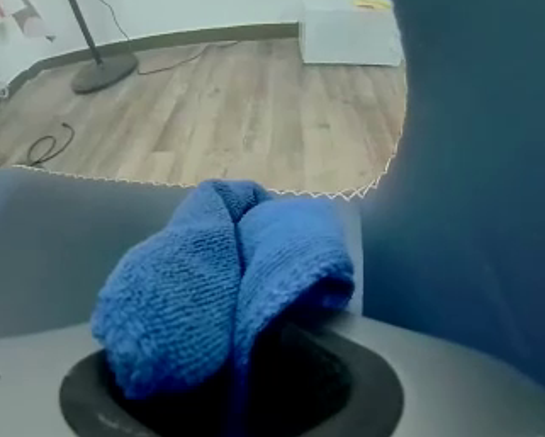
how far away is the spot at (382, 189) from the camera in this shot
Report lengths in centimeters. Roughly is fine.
The estimated depth of the spot at (382, 189) from the camera is 13 centimetres.
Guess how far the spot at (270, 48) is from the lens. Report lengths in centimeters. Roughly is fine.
Relative to the camera, the spot at (270, 48) sits at a depth of 114 centimetres.
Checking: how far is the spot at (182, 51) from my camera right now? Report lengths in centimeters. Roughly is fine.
The camera's distance to the spot at (182, 51) comes out to 117 centimetres.
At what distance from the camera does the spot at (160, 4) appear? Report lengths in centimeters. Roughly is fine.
The spot at (160, 4) has a depth from the camera of 101 centimetres.
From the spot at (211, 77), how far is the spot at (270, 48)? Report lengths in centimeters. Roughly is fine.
The estimated distance from the spot at (270, 48) to the spot at (211, 77) is 39 centimetres.
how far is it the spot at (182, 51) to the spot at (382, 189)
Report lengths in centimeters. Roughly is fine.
The estimated distance from the spot at (382, 189) to the spot at (182, 51) is 148 centimetres.
